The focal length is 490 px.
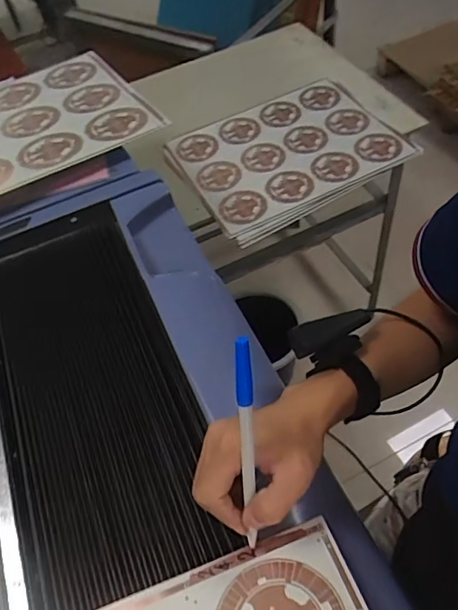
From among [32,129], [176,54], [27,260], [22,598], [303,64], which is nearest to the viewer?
[22,598]

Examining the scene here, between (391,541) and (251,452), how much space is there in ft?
1.07

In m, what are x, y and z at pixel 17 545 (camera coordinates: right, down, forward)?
(-0.171, 0.194, 0.397)

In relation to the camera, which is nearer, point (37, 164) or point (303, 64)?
point (37, 164)

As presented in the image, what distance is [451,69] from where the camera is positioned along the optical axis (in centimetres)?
186.3

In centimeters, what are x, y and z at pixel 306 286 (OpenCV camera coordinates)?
(22.9, -5.6, 145.7)

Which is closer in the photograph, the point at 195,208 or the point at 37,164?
the point at 37,164

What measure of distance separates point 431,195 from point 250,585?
76.60 inches

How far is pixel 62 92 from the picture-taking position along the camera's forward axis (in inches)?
30.63

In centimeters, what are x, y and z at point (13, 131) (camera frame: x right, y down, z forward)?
(-31.2, -25.2, 71.1)

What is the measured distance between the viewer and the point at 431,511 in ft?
1.70

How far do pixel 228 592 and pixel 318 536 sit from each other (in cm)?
7.8

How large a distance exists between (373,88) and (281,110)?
0.20 meters

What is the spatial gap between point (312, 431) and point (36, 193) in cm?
47.2

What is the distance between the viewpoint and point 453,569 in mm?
486

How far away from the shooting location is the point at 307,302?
4.916ft

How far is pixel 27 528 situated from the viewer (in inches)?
15.96

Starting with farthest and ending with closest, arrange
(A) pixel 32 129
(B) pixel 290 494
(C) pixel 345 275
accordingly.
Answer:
(C) pixel 345 275 > (A) pixel 32 129 > (B) pixel 290 494

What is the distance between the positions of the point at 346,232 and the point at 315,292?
35.8 centimetres

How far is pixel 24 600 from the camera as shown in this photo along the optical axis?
0.37 metres

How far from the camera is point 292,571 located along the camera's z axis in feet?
1.18

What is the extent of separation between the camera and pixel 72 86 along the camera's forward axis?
78.7 cm

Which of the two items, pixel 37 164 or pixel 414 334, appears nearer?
pixel 414 334
